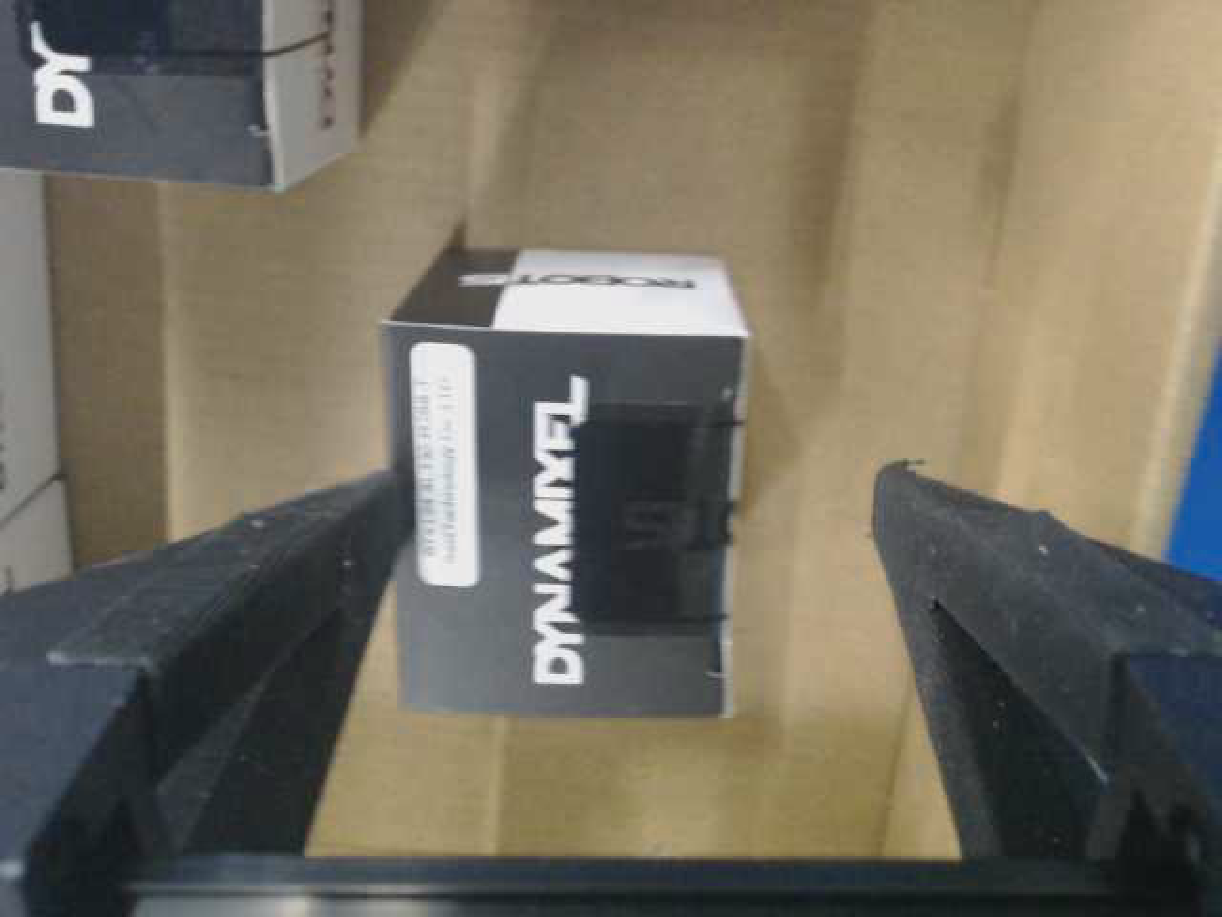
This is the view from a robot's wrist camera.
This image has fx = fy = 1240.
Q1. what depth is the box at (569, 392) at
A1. Its depth is about 16.7 centimetres.

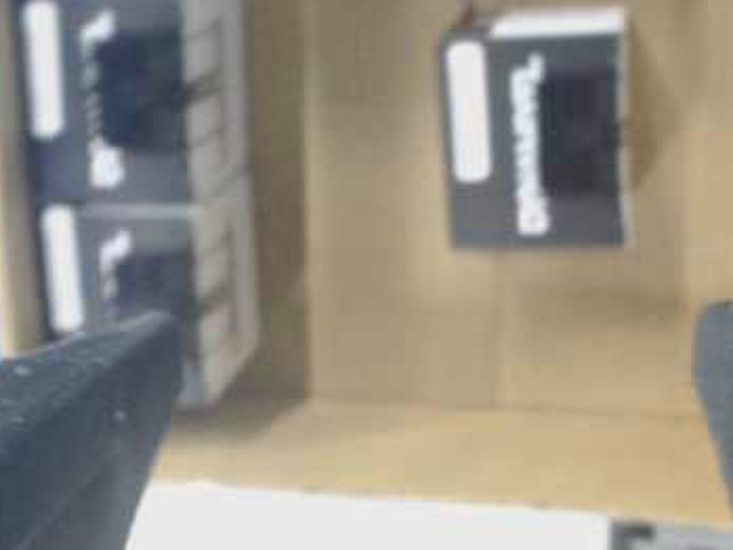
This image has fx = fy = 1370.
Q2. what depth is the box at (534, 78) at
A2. Its depth is about 35.6 centimetres.

